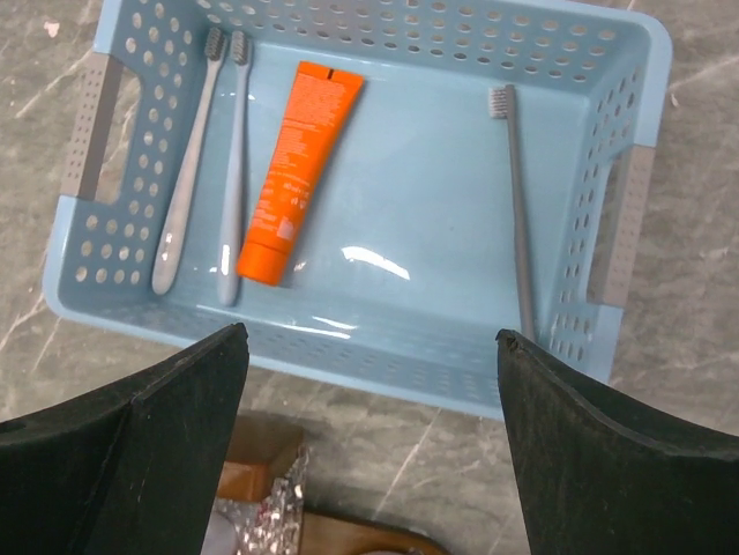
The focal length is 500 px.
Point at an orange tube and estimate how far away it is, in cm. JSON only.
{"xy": [326, 89], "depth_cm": 33.0}
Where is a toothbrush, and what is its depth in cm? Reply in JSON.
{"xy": [176, 220], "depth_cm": 33.8}
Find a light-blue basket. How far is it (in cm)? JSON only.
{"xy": [390, 309], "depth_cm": 33.0}
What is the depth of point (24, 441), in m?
0.064
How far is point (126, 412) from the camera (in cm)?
8.4
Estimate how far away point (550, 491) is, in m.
0.098
